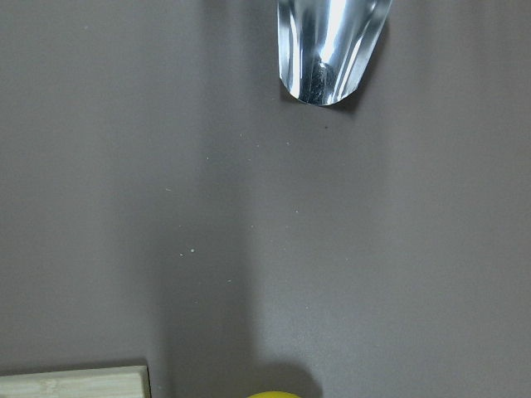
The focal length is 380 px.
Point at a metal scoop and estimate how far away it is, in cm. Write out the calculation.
Location: (327, 36)
Edge pixels: (279, 52), (371, 52)
Apparent size = 371 - 279 = 92 px
Real size: about 8.0 cm
Depth = focal length * real size / apparent size = 380 * 8.0 / 92 = 33.0 cm
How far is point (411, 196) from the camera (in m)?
0.347
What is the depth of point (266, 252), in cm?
35.4
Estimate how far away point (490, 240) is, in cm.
34.3
